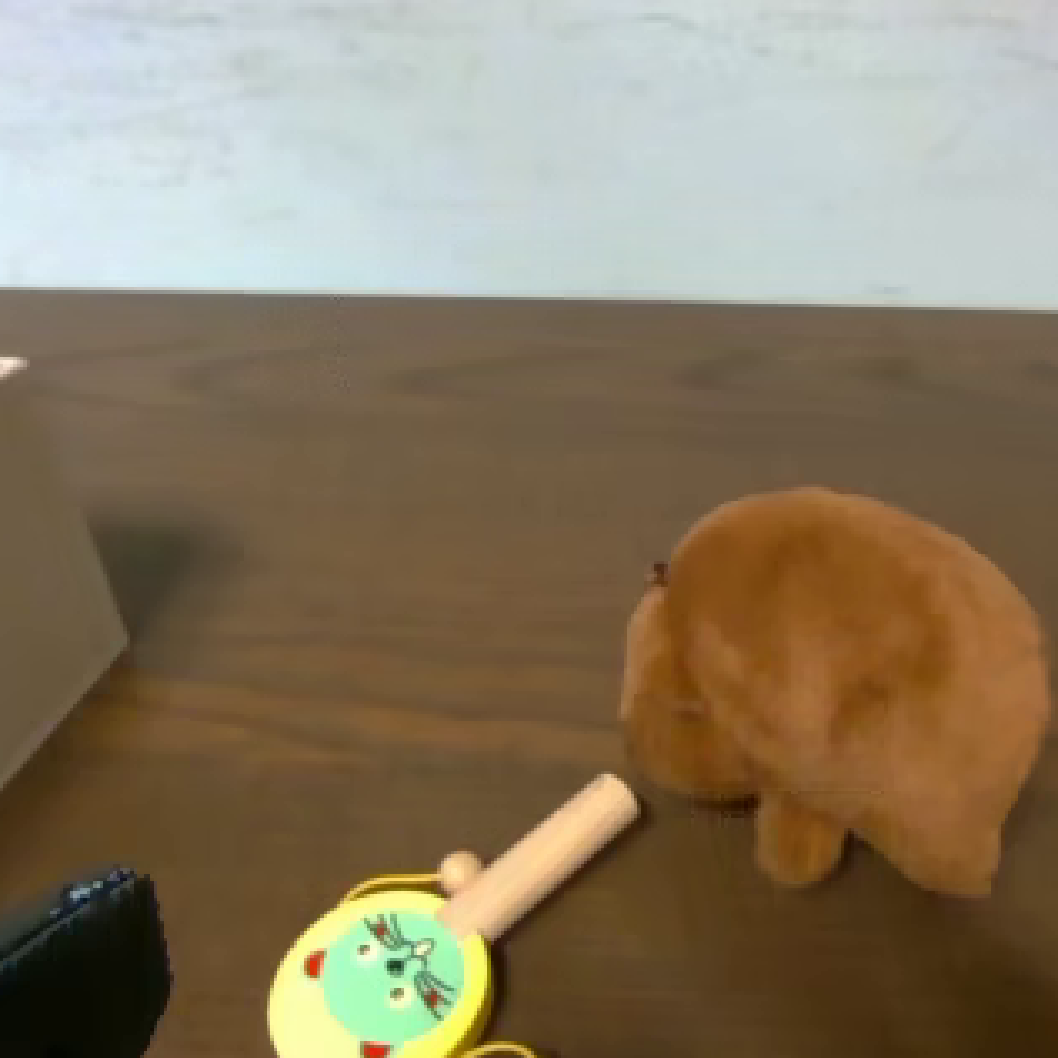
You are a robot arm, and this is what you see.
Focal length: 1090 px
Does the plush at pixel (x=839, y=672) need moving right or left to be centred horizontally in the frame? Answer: Left.
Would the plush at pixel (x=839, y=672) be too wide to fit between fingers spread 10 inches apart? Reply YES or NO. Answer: NO.
